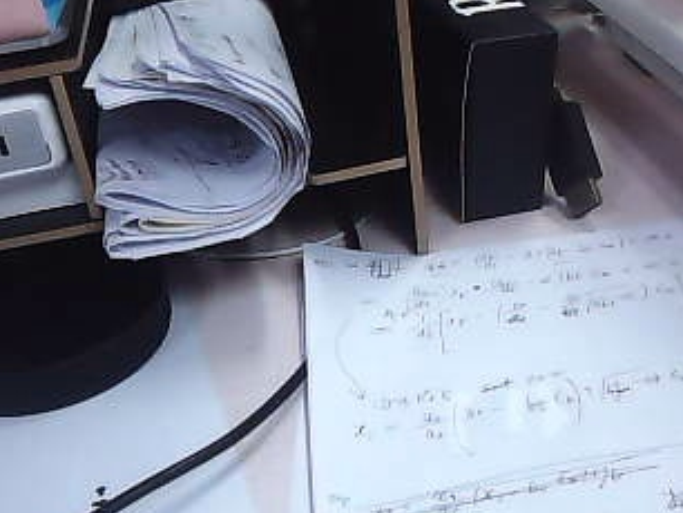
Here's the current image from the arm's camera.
Which is more close to camera, the spot at (239,81) or the spot at (612,175)?
The spot at (239,81).

Depth estimate for the spot at (5,197), please. Report lengths in cm.
39.2 centimeters.

Measure the straight-line distance from the spot at (612,175) to the spot at (389,291). Report lengths in cm.
12.9 centimeters.

